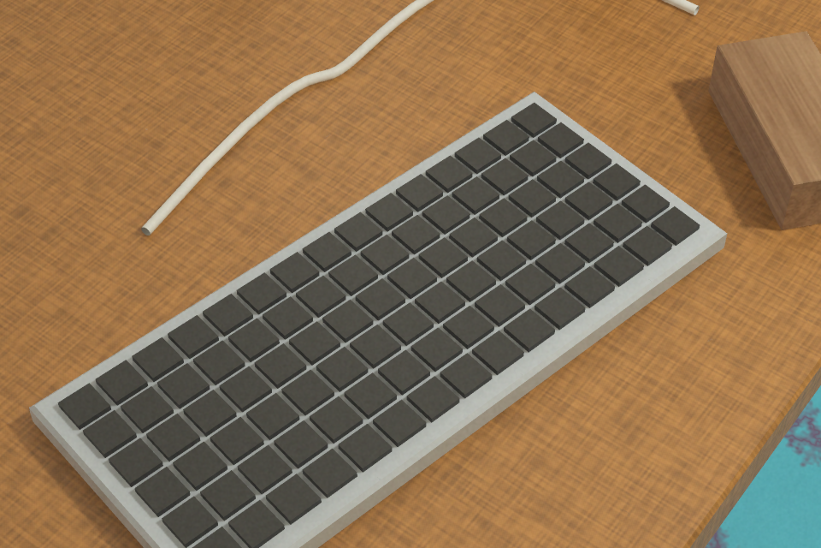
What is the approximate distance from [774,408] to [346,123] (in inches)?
10.32

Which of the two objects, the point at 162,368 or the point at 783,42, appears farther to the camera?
the point at 783,42

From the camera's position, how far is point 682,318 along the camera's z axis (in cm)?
72.0

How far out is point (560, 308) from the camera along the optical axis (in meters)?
0.702

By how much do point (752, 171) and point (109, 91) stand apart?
1.089 ft

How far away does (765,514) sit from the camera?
1.584 meters

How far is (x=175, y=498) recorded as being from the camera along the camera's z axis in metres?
0.637

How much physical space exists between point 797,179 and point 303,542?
0.289 m

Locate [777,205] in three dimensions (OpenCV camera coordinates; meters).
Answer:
(0.176, -0.033, 0.754)

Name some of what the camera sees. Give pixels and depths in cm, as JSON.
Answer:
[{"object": "block", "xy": [775, 119], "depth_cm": 76.0}]

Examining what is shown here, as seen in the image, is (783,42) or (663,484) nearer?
(663,484)

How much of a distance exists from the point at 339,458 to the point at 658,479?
135mm

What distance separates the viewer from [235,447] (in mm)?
654

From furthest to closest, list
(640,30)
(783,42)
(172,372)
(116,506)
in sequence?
(640,30) → (783,42) → (172,372) → (116,506)

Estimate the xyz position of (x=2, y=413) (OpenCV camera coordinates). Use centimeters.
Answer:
(-17.8, 6.1, 68.6)

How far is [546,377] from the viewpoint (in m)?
0.694

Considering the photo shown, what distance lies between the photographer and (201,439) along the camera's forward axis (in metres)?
0.660

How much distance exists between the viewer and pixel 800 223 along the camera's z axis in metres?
0.754
